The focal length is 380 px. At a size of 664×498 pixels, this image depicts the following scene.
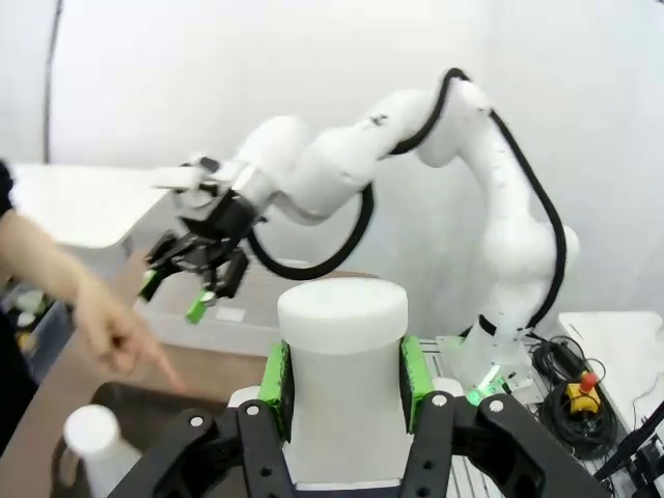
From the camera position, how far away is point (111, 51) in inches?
46.66

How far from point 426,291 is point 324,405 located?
1640 millimetres

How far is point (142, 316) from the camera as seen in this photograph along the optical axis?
0.548m

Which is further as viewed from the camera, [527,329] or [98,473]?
[527,329]

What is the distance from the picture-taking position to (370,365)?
0.413 ft

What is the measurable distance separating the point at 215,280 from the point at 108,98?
4.408 feet

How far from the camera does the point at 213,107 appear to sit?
1290mm

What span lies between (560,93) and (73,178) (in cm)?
191.7

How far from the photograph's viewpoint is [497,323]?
0.724 metres

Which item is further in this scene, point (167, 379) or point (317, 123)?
point (317, 123)

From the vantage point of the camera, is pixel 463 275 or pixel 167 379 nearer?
pixel 167 379

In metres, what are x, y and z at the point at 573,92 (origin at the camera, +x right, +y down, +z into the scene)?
(0.997, -0.665, 1.221)

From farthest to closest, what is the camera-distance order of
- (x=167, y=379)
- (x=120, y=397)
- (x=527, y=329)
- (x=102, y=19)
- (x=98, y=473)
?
(x=102, y=19)
(x=527, y=329)
(x=167, y=379)
(x=120, y=397)
(x=98, y=473)

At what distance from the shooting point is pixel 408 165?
4.666 ft

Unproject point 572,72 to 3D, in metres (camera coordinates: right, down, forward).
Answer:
(0.981, -0.742, 1.179)

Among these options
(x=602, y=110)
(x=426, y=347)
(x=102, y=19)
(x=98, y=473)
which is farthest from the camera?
(x=602, y=110)

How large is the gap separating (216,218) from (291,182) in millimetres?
126

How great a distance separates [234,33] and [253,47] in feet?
0.294

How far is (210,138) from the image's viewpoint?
1.345m

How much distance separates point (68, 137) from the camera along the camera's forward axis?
1.349m

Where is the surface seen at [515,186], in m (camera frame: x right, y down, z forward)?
(0.350, -0.129, 0.649)

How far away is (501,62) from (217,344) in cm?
134.7

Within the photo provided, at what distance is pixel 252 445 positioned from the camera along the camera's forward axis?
0.087 m
